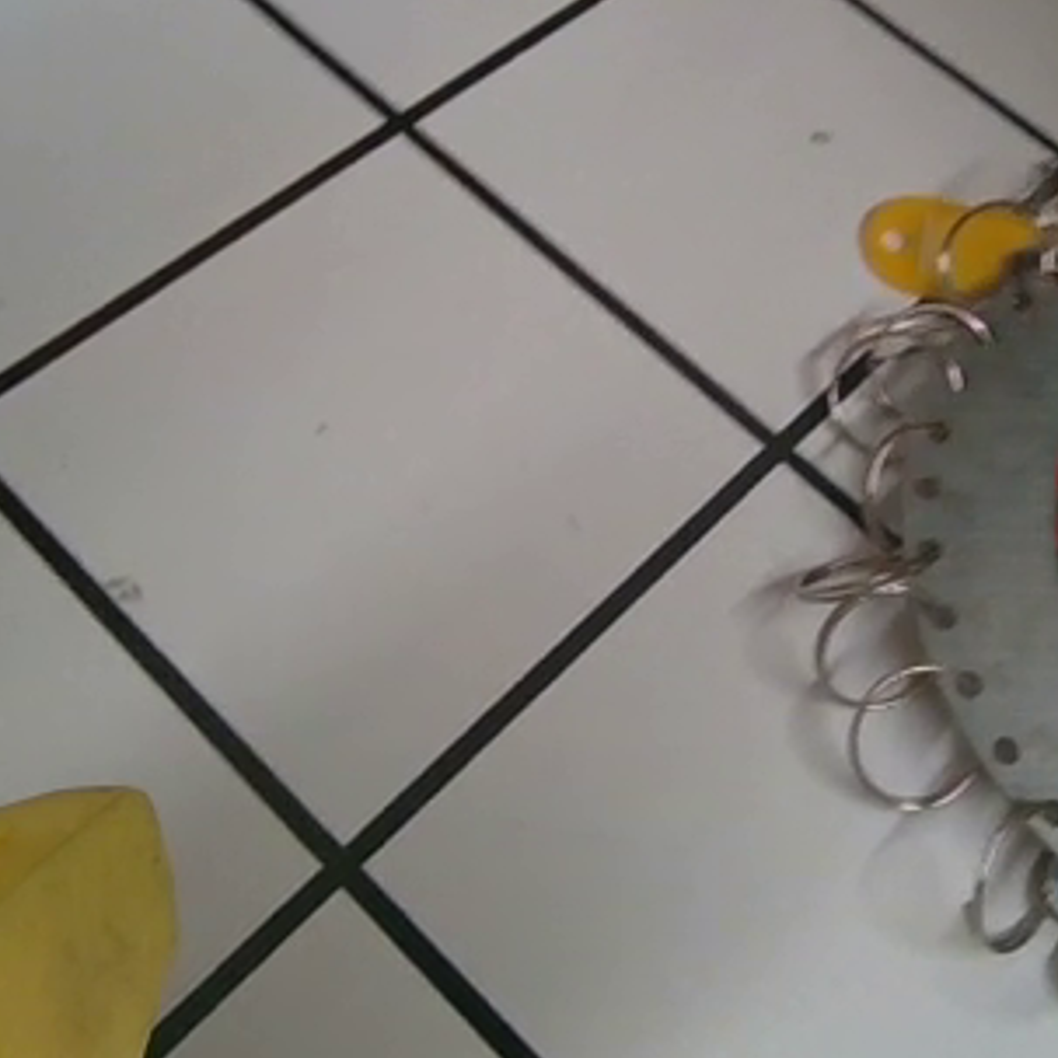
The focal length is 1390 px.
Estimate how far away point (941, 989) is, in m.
0.202
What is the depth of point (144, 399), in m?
0.233
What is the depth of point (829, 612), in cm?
23.2
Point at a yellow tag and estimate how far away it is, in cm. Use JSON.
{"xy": [941, 242], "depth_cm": 27.7}
